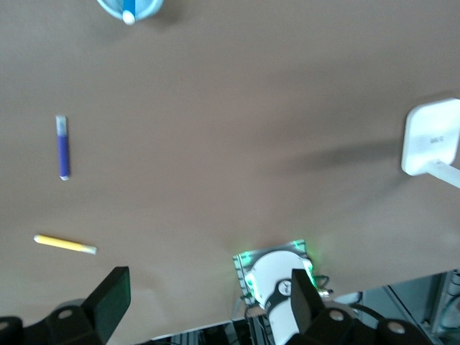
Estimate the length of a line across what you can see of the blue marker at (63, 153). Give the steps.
Actual size: about 13.4 cm
Edges: (61, 115), (65, 180)
Size in pixels = sqrt((65 - 61)^2 + (180 - 115)^2) = 65 px
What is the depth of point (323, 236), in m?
0.738
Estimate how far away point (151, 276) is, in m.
0.738
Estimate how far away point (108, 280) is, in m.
0.131
